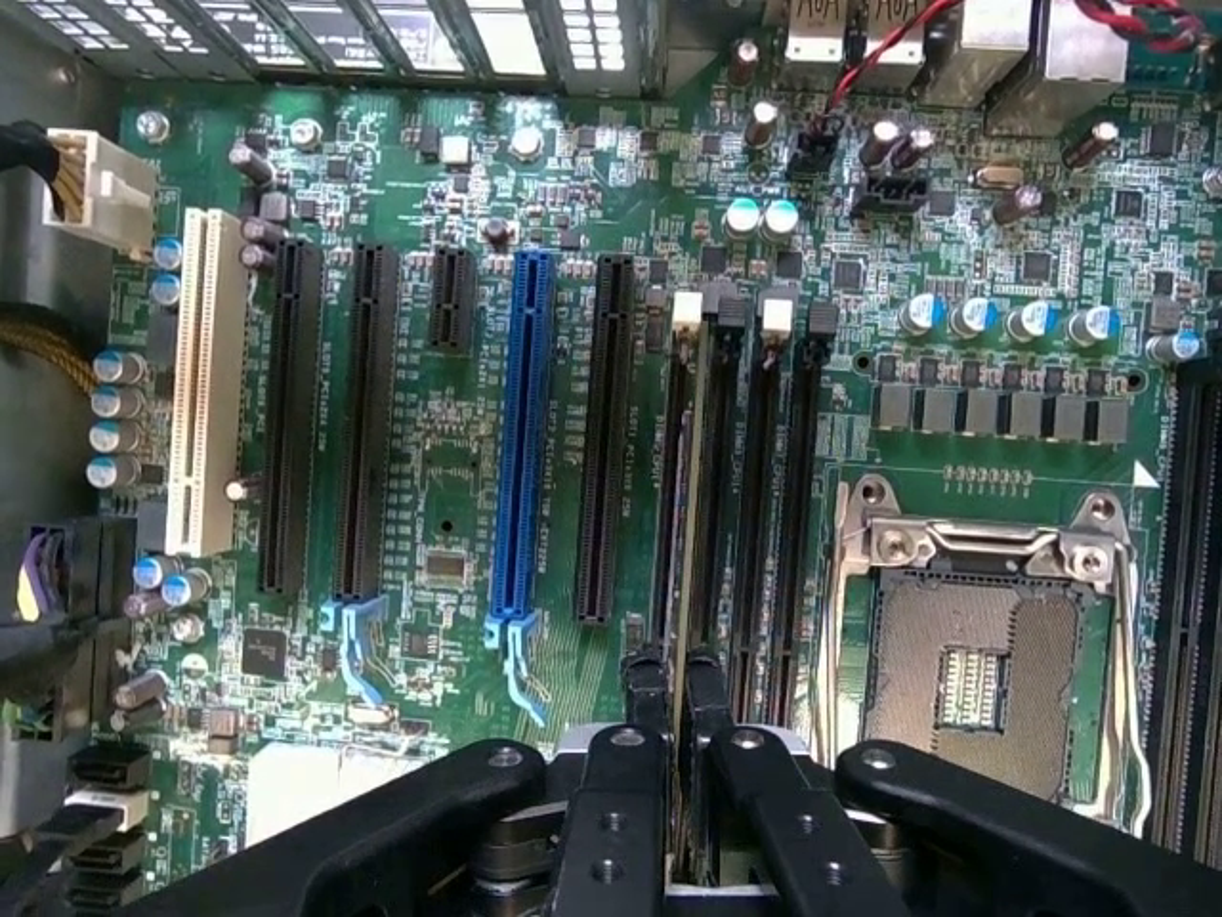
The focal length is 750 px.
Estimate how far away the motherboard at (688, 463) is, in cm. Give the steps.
True size: about 27.3 cm
Endpoints: (112, 488), (1171, 443)
Size in pixels = sqrt((1171 - 112)^2 + (488 - 443)^2) = 1060 px
Depth = focal length * true size / size in pixels = 750 * 27.3 / 1060 = 19.3 cm
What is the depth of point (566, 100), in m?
0.19
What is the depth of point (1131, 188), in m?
0.18
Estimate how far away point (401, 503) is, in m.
0.20
